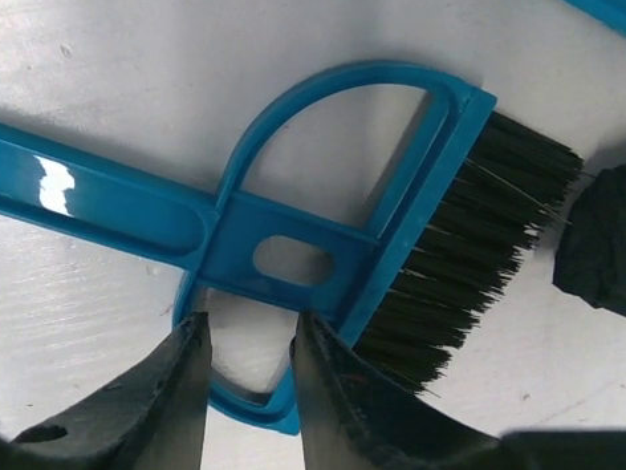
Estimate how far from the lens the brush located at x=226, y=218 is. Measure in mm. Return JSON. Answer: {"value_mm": 136}
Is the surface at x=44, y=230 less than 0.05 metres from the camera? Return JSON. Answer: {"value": false}
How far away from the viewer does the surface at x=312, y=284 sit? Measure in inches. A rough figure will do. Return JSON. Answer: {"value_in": 6}
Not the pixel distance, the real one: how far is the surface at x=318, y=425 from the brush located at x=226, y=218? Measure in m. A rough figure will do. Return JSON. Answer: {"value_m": 0.06}
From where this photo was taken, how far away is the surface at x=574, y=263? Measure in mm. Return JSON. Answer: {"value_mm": 146}
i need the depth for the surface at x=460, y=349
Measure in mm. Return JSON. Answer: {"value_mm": 173}
